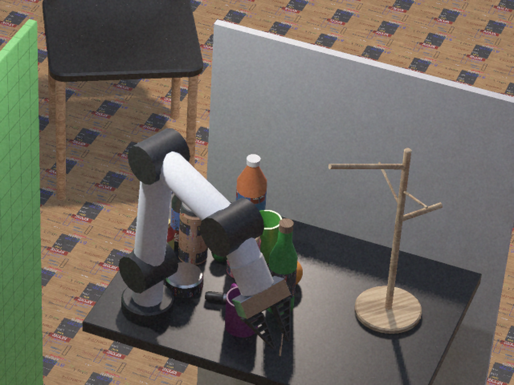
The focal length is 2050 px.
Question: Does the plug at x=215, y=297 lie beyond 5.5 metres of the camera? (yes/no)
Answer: no

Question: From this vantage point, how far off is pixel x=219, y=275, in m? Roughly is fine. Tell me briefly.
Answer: It's about 4.5 metres away.

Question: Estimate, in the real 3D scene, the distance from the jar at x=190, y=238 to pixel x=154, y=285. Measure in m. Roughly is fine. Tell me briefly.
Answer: I get 0.2 metres.

